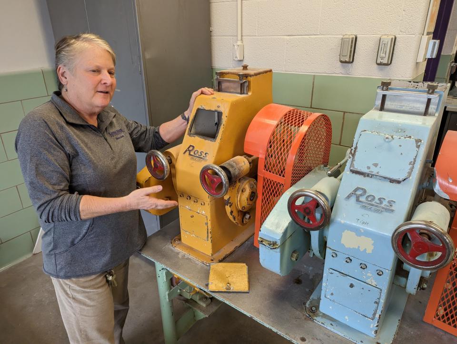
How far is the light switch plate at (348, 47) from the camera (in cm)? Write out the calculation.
Edges: (349, 34), (346, 63)
Actual size ≈ 15.7 cm
Apparent size = √((349 - 346)² + (63 - 34)²) = 29 px
Focal length ≈ 310 px
Depth = focal length · actual size / apparent size = 310 · 15.7 / 29 = 167.8 cm
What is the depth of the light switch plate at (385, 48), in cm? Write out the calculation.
Edges: (388, 34), (383, 65)
Actual size ≈ 15.9 cm
Apparent size = √((388 - 383)² + (65 - 34)²) = 31 px
Depth = focal length · actual size / apparent size = 310 · 15.9 / 31 = 159.0 cm
